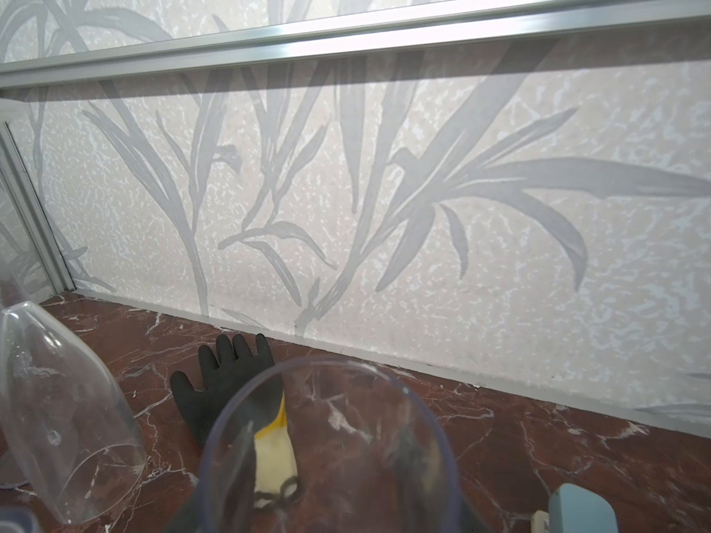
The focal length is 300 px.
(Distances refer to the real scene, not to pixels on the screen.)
how far apart the point at [489, 334] and the point at [659, 495]
Roughly is fine.
Answer: about 20 cm
If I drew a straight line from the point at [290, 277] to the point at [89, 113], how long would it be? Roughly is fine.
Answer: about 42 cm
What's the depth of the point at [281, 466] in this frame? Roughly is fine.
Answer: about 10 cm
Which one's further back, the point at [667, 209] or the point at [89, 113]?
Answer: the point at [89, 113]
Depth estimate for the point at [290, 277], please. Roughly is fine.
Answer: about 49 cm
